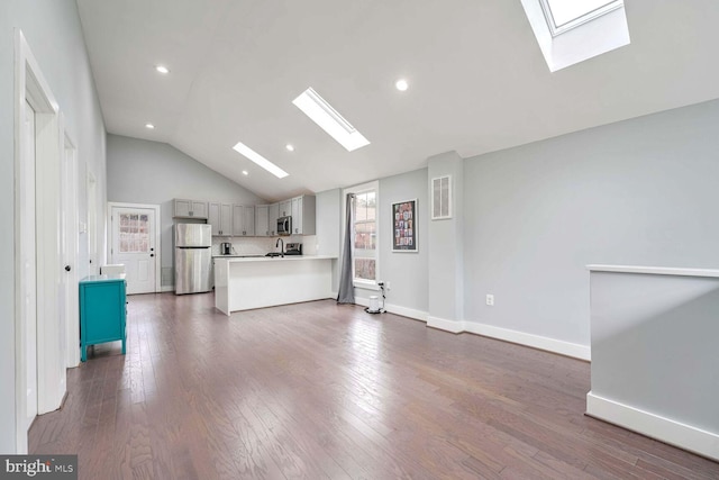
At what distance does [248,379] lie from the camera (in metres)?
2.61

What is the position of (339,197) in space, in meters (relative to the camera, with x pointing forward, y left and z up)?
(6.16, 0.39, 0.86)

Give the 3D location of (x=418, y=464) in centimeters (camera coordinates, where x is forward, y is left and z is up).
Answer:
(159, -31, -117)

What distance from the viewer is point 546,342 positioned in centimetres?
329

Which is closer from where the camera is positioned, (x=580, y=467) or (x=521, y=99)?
(x=580, y=467)

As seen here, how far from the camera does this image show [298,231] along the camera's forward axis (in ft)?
22.9

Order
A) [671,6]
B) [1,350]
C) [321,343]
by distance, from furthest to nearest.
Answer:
1. [321,343]
2. [671,6]
3. [1,350]

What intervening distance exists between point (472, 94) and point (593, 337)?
2.35 meters

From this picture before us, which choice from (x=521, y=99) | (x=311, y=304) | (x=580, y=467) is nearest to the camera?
(x=580, y=467)

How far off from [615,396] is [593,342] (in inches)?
13.2

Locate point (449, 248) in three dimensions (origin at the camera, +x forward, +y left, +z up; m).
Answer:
(4.01, -1.18, -0.12)

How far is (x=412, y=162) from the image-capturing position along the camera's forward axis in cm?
449

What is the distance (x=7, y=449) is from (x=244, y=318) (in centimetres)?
349

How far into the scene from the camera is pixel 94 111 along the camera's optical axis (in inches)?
177

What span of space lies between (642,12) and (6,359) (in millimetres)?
3949

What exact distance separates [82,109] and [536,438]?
5136mm

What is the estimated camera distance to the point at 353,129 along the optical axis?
4613 mm

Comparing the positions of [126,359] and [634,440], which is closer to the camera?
[634,440]

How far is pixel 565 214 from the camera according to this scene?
10.3 feet

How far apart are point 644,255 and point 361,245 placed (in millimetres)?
3990

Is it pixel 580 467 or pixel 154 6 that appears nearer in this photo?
pixel 580 467

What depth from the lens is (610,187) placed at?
2854 mm

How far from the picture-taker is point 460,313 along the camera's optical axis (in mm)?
4012
